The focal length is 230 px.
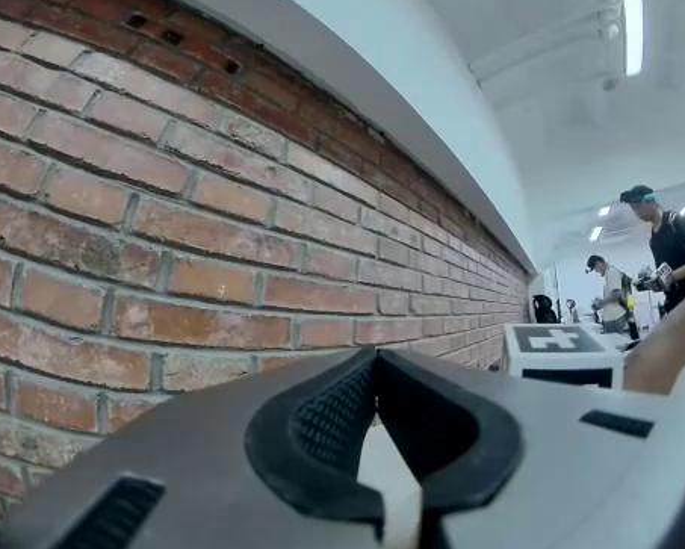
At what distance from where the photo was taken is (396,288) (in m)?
0.530

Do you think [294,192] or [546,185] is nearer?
[294,192]

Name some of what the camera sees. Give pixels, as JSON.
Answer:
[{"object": "pan handle", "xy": [396, 517]}]

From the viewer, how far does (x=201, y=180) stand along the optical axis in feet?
0.907

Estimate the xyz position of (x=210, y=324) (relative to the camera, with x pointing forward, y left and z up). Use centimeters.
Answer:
(27.9, 16.8, -6.6)

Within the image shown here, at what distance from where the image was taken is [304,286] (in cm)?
37.2

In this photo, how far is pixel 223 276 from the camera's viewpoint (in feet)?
0.964

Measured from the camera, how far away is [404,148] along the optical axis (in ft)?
1.799

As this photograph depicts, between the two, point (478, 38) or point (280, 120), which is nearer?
point (280, 120)

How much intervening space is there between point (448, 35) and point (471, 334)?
200.2cm

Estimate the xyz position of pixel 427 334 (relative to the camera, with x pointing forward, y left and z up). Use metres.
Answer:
(0.604, -0.229, -0.173)

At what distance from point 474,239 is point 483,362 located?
57.3 cm

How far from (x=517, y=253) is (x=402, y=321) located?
150.2 centimetres

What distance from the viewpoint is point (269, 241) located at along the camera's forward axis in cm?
33.9

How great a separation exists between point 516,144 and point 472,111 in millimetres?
2169

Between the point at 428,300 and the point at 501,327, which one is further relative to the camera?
the point at 501,327

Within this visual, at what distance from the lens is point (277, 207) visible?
0.350 meters

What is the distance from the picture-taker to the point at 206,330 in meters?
0.276
